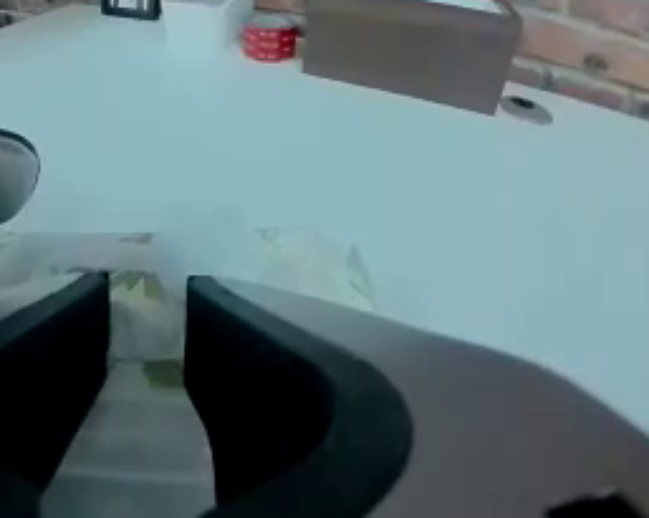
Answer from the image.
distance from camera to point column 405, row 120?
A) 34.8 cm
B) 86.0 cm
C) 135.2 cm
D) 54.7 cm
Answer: A)
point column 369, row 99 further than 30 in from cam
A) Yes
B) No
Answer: B)
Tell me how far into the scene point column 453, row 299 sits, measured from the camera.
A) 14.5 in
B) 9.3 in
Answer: B)
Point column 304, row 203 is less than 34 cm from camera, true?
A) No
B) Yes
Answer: B)
